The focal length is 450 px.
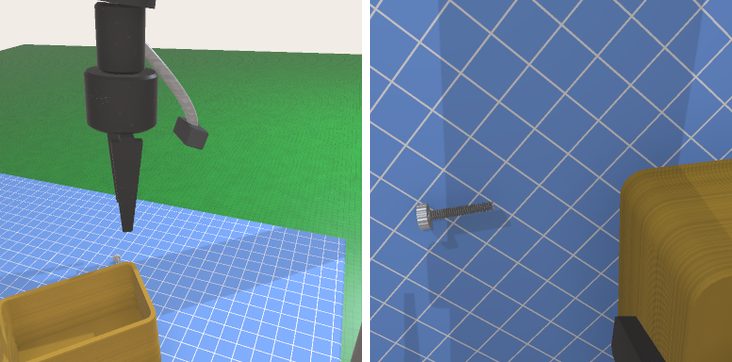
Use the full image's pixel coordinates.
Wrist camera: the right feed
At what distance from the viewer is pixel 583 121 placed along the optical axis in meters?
0.21

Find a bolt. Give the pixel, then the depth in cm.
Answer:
(446, 213), 20.7 cm

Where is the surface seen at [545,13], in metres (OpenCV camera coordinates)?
(-0.002, -0.068, 0.181)

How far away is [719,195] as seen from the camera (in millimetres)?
198

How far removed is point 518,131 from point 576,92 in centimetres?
3.1

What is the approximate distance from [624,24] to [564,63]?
0.095 feet

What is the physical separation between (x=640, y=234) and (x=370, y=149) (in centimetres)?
12.5

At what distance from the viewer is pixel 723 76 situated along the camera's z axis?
20.7 centimetres

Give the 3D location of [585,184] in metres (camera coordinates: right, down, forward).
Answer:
(0.016, 0.002, 0.221)

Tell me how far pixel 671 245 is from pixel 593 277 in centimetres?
8.1

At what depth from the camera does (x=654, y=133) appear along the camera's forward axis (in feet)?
0.70

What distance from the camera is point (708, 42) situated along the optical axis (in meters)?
0.20

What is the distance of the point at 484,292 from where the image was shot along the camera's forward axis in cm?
24.1

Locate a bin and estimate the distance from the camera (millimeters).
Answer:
[711,251], 165 millimeters

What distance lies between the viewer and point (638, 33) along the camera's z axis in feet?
0.63

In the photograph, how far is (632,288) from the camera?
226 millimetres
